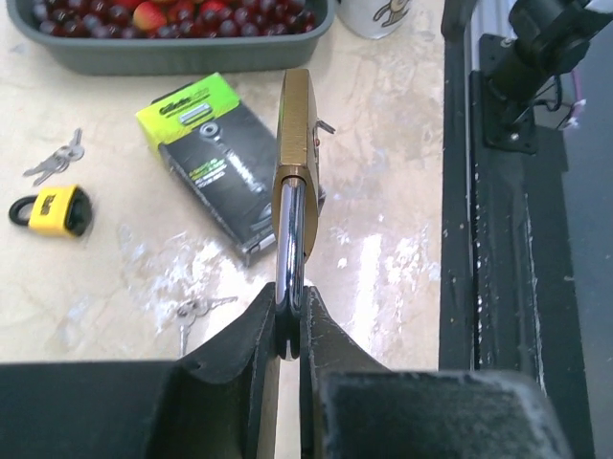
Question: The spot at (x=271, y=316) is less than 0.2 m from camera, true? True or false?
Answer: true

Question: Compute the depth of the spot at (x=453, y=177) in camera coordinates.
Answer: It's about 0.453 m away.

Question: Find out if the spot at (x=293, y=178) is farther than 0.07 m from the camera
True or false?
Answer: true

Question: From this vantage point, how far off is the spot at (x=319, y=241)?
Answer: Approximately 0.395 m.

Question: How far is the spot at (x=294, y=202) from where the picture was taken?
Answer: Its depth is about 0.120 m.

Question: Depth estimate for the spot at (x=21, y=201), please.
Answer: 0.354 m, roughly.

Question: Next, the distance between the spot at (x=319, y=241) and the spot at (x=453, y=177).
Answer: 0.190 m or so.

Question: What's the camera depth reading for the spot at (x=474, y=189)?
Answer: 0.445 m or so.

